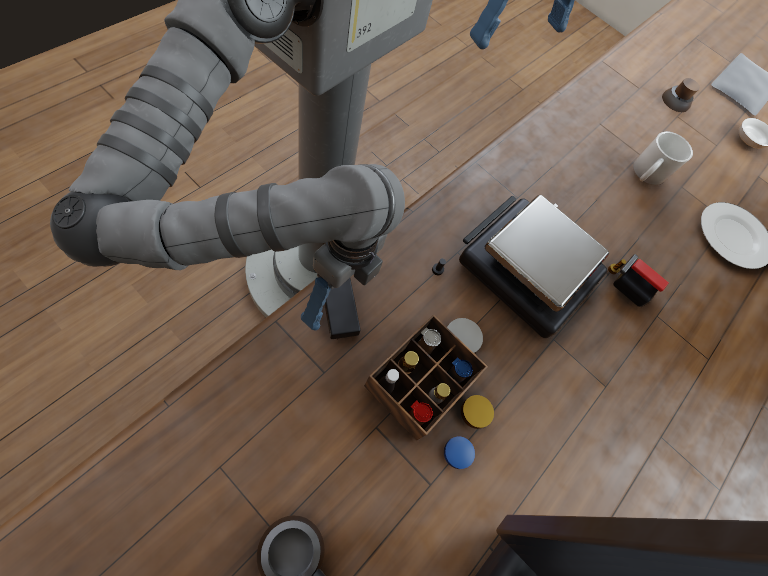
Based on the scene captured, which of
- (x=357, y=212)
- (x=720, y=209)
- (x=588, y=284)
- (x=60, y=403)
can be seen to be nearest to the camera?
(x=357, y=212)

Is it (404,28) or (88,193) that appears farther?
(404,28)

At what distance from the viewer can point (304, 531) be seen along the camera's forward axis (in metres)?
0.634

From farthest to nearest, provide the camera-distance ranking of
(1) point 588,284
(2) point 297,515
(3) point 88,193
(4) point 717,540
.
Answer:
1. (1) point 588,284
2. (2) point 297,515
3. (3) point 88,193
4. (4) point 717,540

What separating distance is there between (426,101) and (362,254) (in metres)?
1.986

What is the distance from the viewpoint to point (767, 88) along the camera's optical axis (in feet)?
4.215

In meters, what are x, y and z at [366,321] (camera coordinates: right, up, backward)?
(-0.030, -0.058, -0.809)

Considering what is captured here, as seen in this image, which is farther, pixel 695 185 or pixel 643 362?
pixel 695 185

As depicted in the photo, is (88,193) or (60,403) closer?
(88,193)

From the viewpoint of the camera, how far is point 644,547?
1.131 feet

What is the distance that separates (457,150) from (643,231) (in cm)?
135.4

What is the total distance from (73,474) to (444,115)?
2.135m

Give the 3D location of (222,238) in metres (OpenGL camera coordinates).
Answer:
(-0.179, 0.055, -0.516)

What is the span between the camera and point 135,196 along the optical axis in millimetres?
583

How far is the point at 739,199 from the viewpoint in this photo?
1094 millimetres

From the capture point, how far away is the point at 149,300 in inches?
65.98

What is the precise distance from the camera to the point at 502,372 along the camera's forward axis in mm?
810

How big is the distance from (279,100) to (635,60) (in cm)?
150.9

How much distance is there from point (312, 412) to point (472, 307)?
341mm

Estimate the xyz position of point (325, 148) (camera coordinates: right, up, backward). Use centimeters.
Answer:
(-13.8, 32.8, -109.8)

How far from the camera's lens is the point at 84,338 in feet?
5.196

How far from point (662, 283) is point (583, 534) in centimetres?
61.6

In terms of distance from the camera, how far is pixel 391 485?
70.3cm
